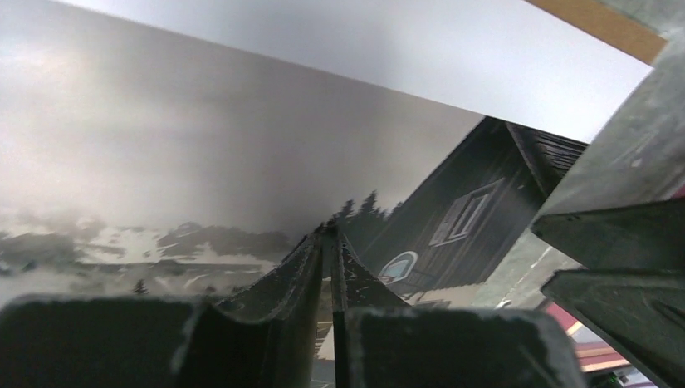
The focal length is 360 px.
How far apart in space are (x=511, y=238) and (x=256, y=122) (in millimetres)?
164

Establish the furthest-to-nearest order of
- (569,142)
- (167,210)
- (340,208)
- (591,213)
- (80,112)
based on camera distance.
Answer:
(591,213), (569,142), (340,208), (167,210), (80,112)

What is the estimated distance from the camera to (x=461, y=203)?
0.170m

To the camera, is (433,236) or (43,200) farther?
(433,236)

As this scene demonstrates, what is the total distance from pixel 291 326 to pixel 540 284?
0.253m

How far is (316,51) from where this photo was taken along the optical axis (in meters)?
0.103

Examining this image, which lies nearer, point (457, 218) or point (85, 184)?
point (85, 184)

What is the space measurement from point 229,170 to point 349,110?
44mm

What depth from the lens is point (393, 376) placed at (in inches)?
1.17

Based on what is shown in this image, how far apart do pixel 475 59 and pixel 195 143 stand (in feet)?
0.315

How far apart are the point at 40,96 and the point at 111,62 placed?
19mm

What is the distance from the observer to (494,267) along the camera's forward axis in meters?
0.222

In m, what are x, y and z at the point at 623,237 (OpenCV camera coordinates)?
(0.150, 0.023, 0.190)

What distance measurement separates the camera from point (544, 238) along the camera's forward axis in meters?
0.208

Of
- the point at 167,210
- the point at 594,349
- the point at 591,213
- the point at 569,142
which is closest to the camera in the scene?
the point at 167,210

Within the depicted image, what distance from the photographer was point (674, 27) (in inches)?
5.87

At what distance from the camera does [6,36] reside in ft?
0.254

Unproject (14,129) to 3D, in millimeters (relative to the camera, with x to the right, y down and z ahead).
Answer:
(-82, -16, 89)

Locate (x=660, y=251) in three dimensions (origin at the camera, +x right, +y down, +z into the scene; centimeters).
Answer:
(16.5, 3.0, 18.4)

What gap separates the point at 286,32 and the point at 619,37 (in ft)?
0.434

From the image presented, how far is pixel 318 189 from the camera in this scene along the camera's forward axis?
135 millimetres

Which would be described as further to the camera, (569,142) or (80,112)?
(569,142)

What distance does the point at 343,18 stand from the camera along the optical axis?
0.326 feet
